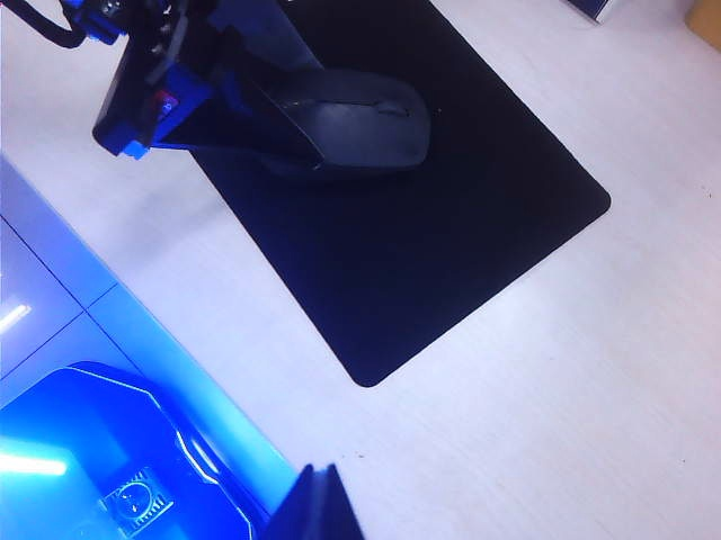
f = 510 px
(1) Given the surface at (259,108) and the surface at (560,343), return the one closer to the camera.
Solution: the surface at (259,108)
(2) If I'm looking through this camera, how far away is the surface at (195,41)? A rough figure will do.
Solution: 18 centimeters
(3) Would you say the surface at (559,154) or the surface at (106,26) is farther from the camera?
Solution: the surface at (559,154)
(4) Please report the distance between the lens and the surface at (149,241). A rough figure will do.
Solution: 27 centimeters
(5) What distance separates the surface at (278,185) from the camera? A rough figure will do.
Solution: 29 centimeters
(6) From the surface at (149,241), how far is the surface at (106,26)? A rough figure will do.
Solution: 11 centimeters
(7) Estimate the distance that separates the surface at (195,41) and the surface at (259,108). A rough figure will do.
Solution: 4 centimeters
